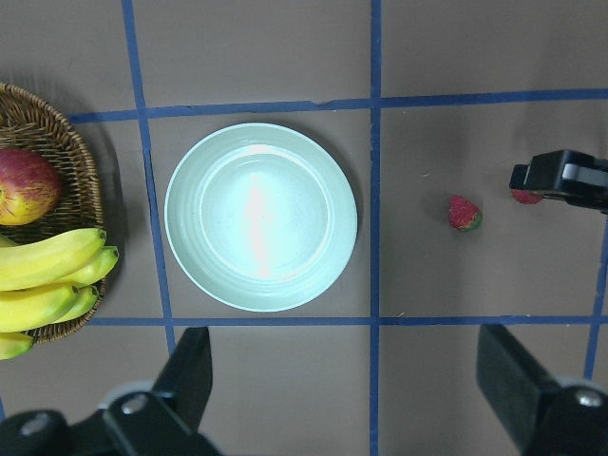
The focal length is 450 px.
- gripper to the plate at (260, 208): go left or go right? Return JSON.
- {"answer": "left"}
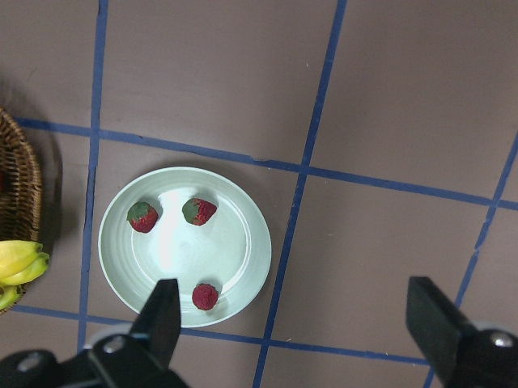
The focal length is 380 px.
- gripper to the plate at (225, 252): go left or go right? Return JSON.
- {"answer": "left"}
